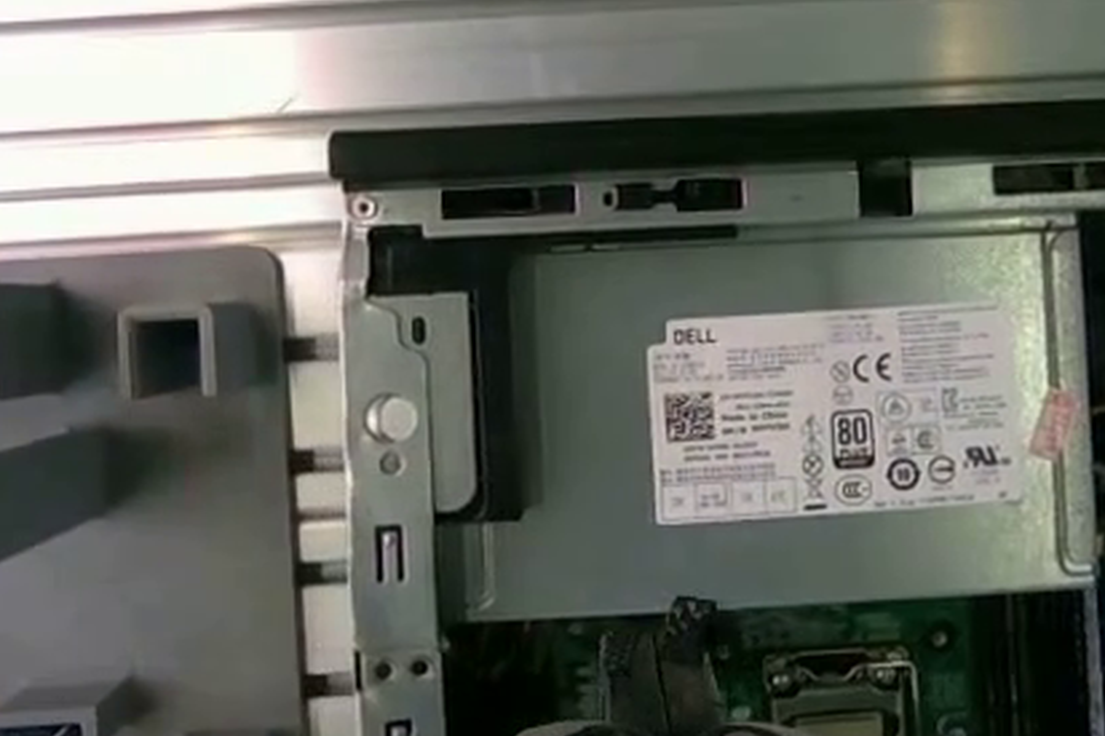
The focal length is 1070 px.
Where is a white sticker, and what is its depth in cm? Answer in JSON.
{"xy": [854, 408], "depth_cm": 22.1}
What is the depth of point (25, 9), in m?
0.377
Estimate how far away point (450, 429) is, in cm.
20.8
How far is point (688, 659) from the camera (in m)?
0.146
